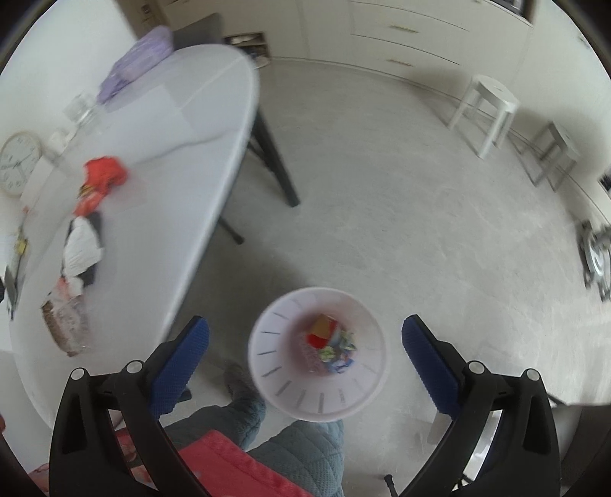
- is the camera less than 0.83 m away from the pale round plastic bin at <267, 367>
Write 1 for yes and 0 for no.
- 1
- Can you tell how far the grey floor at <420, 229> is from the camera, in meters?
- 0.965 m
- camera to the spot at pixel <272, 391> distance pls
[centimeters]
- 38.3 cm
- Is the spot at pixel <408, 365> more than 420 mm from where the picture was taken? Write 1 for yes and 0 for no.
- 1
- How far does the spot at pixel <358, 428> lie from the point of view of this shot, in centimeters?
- 73.0 cm
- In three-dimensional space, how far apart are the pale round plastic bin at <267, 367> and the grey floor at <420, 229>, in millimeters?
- 863 mm
